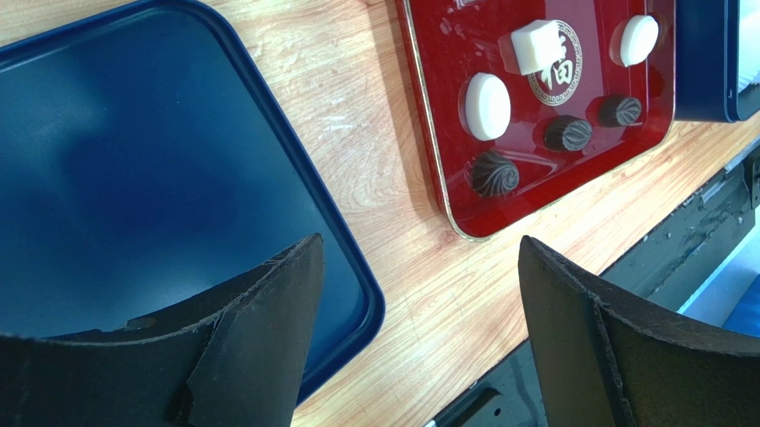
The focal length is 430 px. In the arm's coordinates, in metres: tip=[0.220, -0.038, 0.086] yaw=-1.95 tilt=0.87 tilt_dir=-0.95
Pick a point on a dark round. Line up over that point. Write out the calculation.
Dark round: pixel (495, 174)
Spot straight below the gripper: (340, 210)
Offset right in the picture ≈ 0.095 m
Offset up in the picture ≈ 0.013 m
Picture right, in the arm's axes = (cos(yaw), sin(yaw)) = (cos(-1.95), sin(-1.95)) = (-0.370, -0.929)
Picture up, in the arm's axes = (-sin(yaw), cos(yaw)) = (0.929, -0.370)
Move = offset right * picture right + offset up * picture up = 0.095 * (-0.370, -0.929) + 0.013 * (0.929, -0.370) = (-0.023, -0.093) m
Goal = tip + move = (0.220, -0.038) + (-0.023, -0.093) = (0.197, -0.131) m
Distance to move = sqrt((-0.023)^2 + (-0.093)^2) = 0.096 m
Lined up to begin with (within 0.02 m)? 0.096 >= 0.02, so no
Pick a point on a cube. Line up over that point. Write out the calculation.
Cube: pixel (535, 46)
Spot straight below the gripper: (340, 210)
Offset right in the picture ≈ 0.122 m
Offset up in the picture ≈ 0.088 m
Picture right, in the arm's axes = (cos(yaw), sin(yaw)) = (cos(-1.95), sin(-1.95)) = (-0.370, -0.929)
Picture up, in the arm's axes = (-sin(yaw), cos(yaw)) = (0.929, -0.370)
Move = offset right * picture right + offset up * picture up = 0.122 * (-0.370, -0.929) + 0.088 * (0.929, -0.370) = (0.037, -0.146) m
Goal = tip + move = (0.220, -0.038) + (0.037, -0.146) = (0.257, -0.184) m
Distance to move = sqrt(0.037^2 + (-0.146)^2) = 0.151 m
Lined up to begin with (within 0.02 m)? 0.151 >= 0.02, so no
